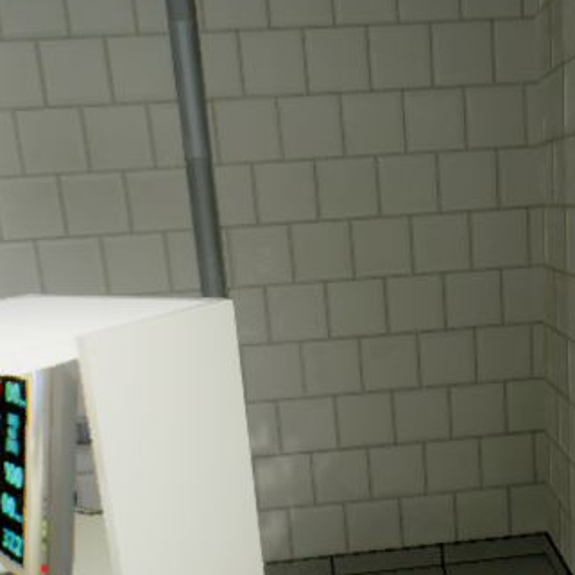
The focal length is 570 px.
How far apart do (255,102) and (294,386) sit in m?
1.17

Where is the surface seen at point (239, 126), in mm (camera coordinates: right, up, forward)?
(-166, 639, 2368)

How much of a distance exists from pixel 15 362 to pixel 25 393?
14cm

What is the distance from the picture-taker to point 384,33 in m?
2.25

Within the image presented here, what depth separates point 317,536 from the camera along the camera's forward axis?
2.58 meters

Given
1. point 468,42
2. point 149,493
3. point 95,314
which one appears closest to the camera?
point 149,493

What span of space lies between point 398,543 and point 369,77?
2.03 m

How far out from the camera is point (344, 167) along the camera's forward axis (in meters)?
2.34

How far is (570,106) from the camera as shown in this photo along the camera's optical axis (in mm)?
1863

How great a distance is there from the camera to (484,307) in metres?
2.35

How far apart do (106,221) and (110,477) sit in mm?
1792

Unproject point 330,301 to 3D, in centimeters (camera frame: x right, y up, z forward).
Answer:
(20, -6, 243)

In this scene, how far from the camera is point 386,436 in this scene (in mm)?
2483

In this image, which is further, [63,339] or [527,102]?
[527,102]

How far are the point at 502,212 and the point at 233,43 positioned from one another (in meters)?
1.26

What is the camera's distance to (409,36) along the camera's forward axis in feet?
7.34

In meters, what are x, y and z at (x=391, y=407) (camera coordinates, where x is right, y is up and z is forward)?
(0.47, -0.53, 2.46)

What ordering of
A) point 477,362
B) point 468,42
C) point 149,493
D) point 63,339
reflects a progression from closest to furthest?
point 63,339 → point 149,493 → point 468,42 → point 477,362

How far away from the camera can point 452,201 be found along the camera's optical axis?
2306mm

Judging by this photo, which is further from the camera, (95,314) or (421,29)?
(421,29)

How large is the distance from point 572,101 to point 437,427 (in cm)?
144

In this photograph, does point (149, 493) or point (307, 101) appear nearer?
point (149, 493)

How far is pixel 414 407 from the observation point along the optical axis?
2450 millimetres
